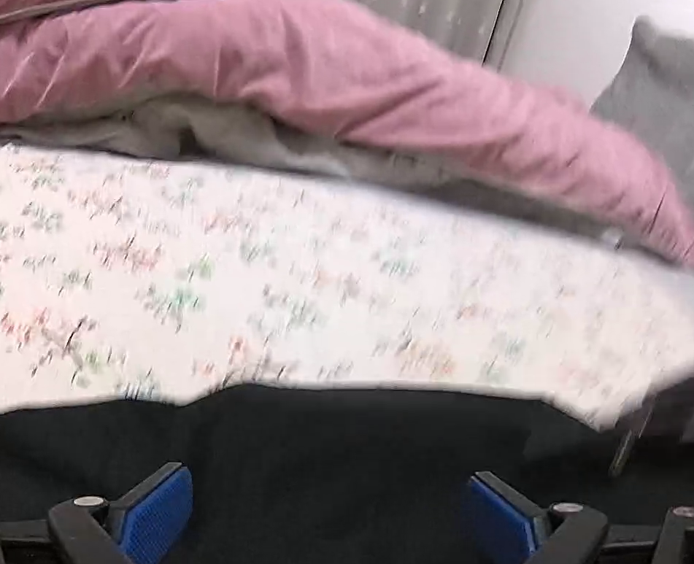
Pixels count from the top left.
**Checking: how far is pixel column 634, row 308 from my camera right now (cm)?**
54.6 centimeters.

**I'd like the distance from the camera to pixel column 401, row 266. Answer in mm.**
447 millimeters.

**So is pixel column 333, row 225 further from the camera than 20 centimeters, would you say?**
Yes.

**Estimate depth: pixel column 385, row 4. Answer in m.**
1.976 meters.

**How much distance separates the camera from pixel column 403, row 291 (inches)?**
15.9 inches.

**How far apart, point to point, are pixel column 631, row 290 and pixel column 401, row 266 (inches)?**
14.0 inches.

